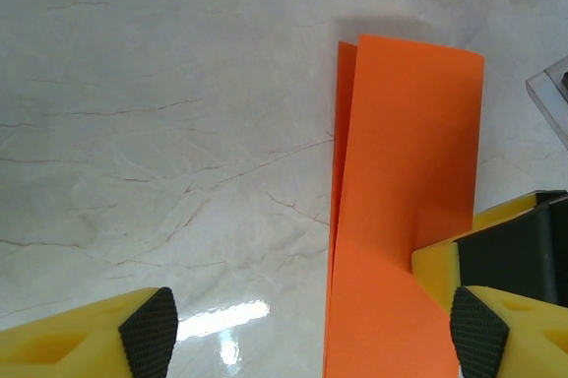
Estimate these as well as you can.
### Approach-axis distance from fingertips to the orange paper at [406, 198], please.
Something like 10.3 centimeters.

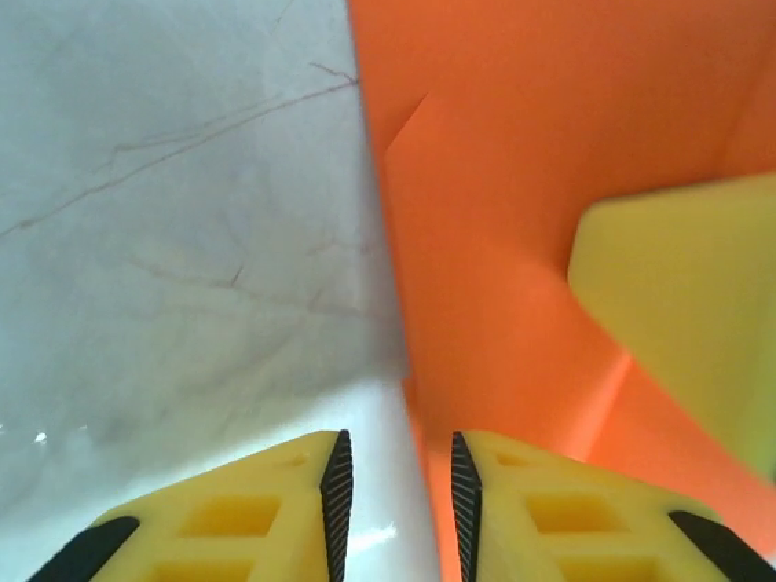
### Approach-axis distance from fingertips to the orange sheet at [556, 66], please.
Something like 3.6 centimeters.

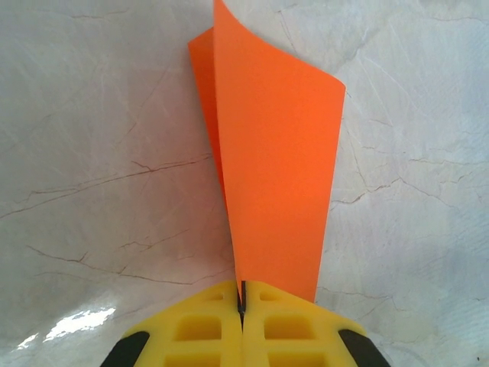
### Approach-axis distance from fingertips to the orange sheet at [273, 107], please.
Something like 6.7 centimeters.

